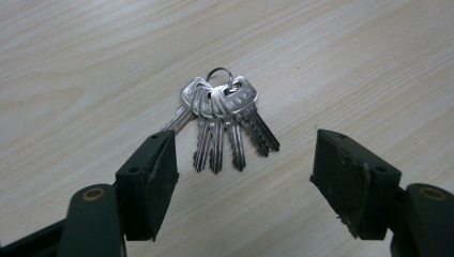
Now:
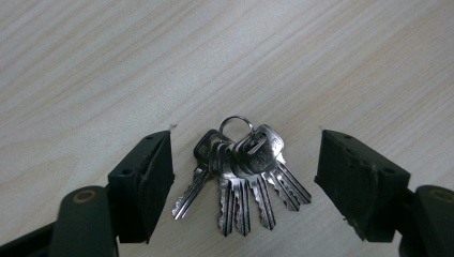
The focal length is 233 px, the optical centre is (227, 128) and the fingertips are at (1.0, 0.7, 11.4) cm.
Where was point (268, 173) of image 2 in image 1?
[242, 117]
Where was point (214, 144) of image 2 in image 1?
[198, 88]
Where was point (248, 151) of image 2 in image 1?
[226, 95]
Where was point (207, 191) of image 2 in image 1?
[188, 129]
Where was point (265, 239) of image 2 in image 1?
[234, 179]
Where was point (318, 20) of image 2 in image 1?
[300, 11]
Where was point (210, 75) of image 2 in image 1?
[203, 41]
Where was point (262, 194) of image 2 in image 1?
[235, 135]
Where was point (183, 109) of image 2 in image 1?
[176, 64]
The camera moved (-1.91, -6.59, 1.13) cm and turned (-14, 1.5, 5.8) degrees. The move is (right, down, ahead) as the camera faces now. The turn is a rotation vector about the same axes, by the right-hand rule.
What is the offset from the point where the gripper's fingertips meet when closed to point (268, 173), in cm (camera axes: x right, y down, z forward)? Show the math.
Match in image 1: (242, 117)
Lens distortion: small
With the camera's turn undone = (242, 117) rotated by (14, -1.5, -5.8) degrees = (232, 57)
Parallax in y = 57 − 173 = -116 px
Pixels from centre = 57 − 128 = -71 px
Depth = (focal length × move down − pixels from centre × move ahead) ÷ parallax = (233 × (-6.59) − (-71) × 1.13) ÷ (-116) = (-1535.47 − (-80.23)) ÷ (-116) = -1455.24 ÷ (-116) = 12.5 cm
Right of the camera = (x − centre x) × depth ÷ focal length = (268 − 227) × 12.5 ÷ 233 = 2.2 cm
Down from the camera = (y − centre y) × depth ÷ focal length = (173 − 128) × 12.5 ÷ 233 = 2.4 cm
Offset = (right, down, depth) − fingertips = (2.2, 2.4, 12.5) − (1.0, 0.7, 11.4) = (1.2, 1.7, 1.1) cm
Between the fingers? no
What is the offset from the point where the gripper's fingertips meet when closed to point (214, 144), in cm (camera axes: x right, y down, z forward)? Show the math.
Match in image 1: (198, 88)
Lens distortion: small
With the camera's turn undone = (198, 88) rotated by (14, -1.5, -5.8) degrees = (182, 29)
Parallax in y = 29 − 144 = -115 px
Pixels from centre = 29 − 128 = -99 px
Depth = (focal length × move down − pixels from centre × move ahead) ÷ parallax = (233 × (-6.59) − (-99) × 1.13) ÷ (-115) = (-1535.47 − (-111.87)) ÷ (-115) = -1423.6 ÷ (-115) = 12.4 cm
Right of the camera = (x − centre x) × depth ÷ focal length = (214 − 227) × 12.4 ÷ 233 = -0.7 cm
Down from the camera = (y − centre y) × depth ÷ focal length = (144 − 128) × 12.4 ÷ 233 = 0.9 cm
Offset = (right, down, depth) − fingertips = (-0.7, 0.9, 12.4) − (1.0, 0.7, 11.4) = (-1.7, 0.2, 1.0) cm
Between the fingers? maybe
